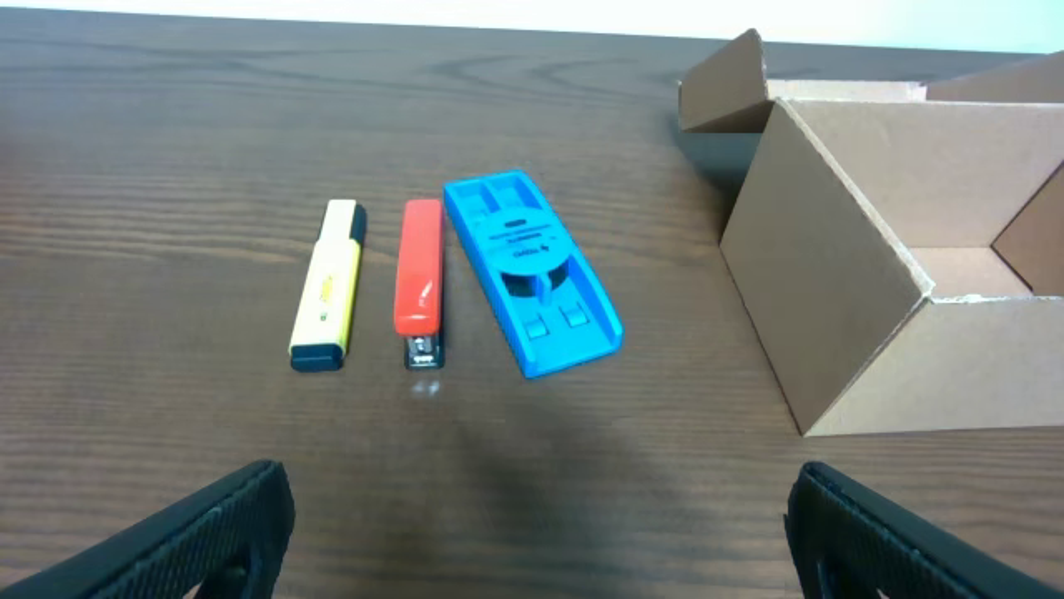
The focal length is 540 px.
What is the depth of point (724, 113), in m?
0.325
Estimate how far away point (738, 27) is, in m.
0.577
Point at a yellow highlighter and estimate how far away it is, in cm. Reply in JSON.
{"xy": [316, 348], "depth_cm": 25.4}
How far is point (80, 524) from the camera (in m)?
0.209
